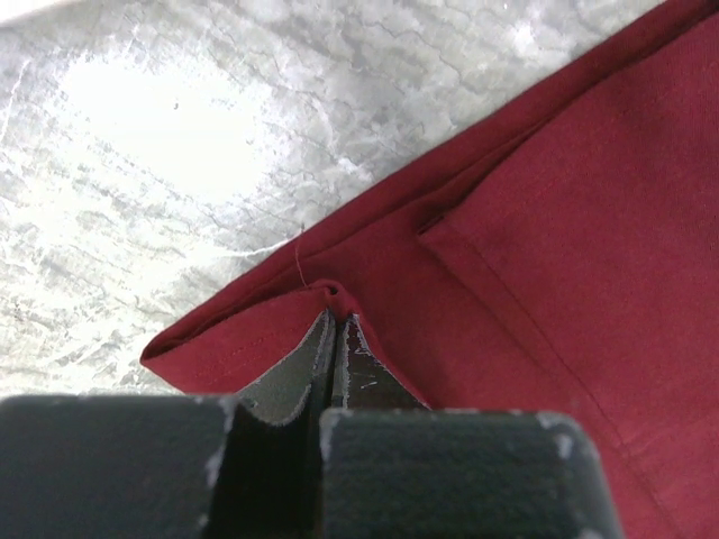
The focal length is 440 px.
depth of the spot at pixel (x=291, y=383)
8.6 cm
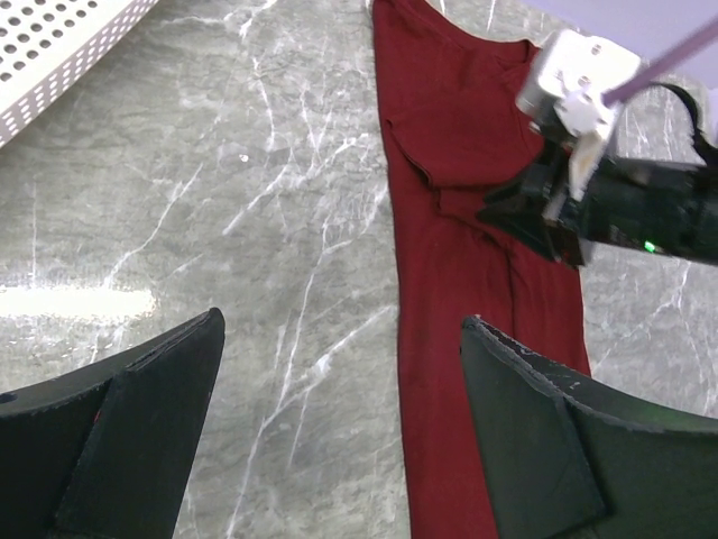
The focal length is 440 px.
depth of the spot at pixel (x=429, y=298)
40.8 cm
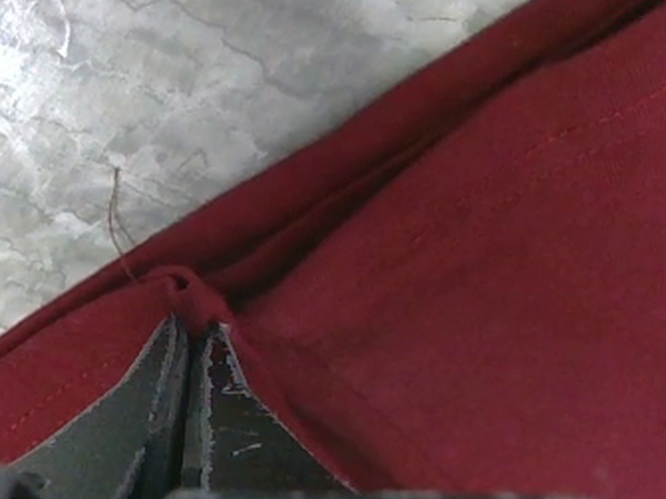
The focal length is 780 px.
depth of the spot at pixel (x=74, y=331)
15.0 cm
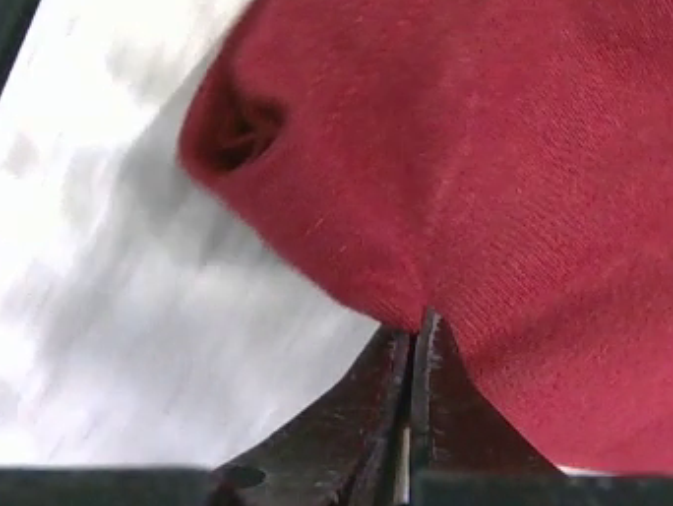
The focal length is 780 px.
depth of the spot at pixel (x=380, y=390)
10.3 cm
